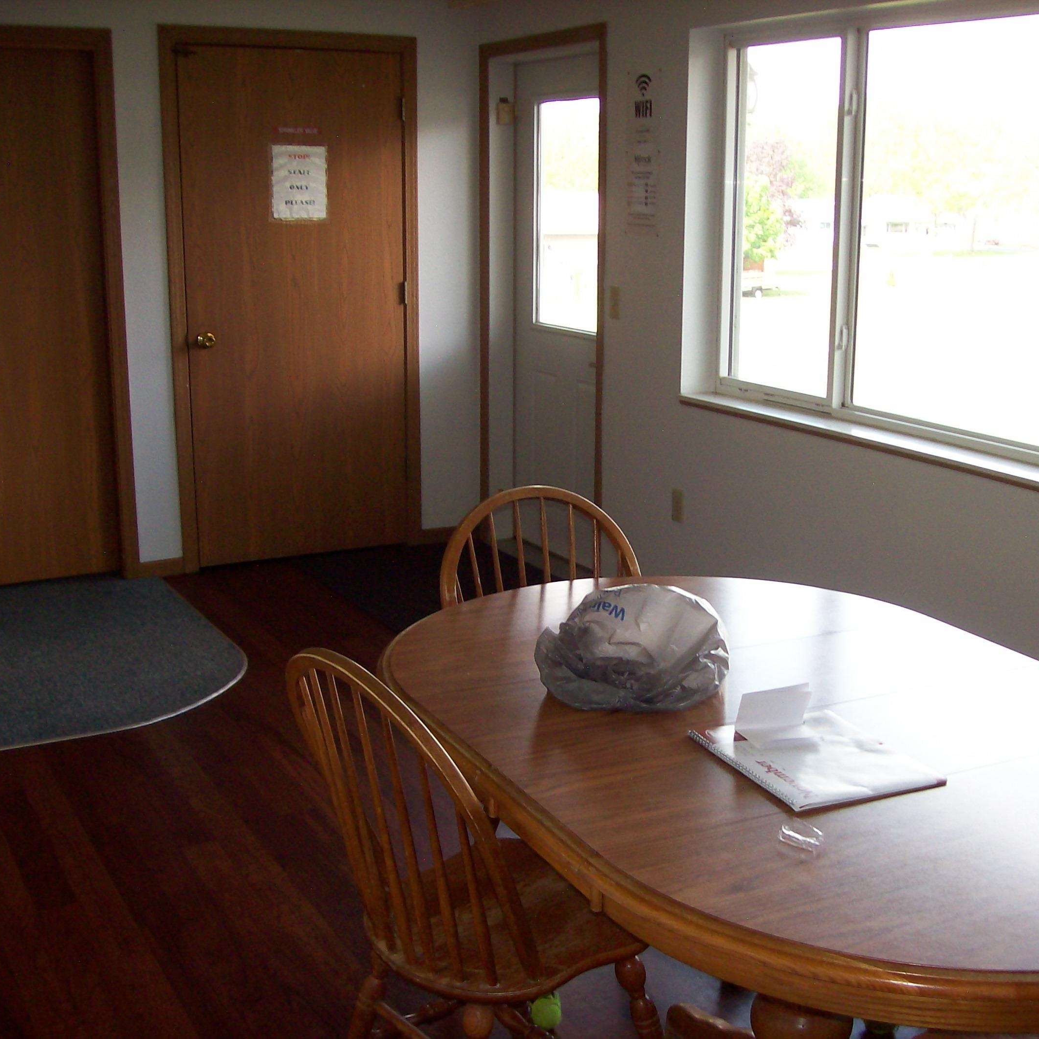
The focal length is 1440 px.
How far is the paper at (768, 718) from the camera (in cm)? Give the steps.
Edges: (736, 736), (811, 736)
Actual size ≈ 10.9 cm
Size in pixels = 811 − 736 = 75 px
Depth = focal length × actual size / size in pixels = 1440 × 10.9 / 75 = 209.3 cm
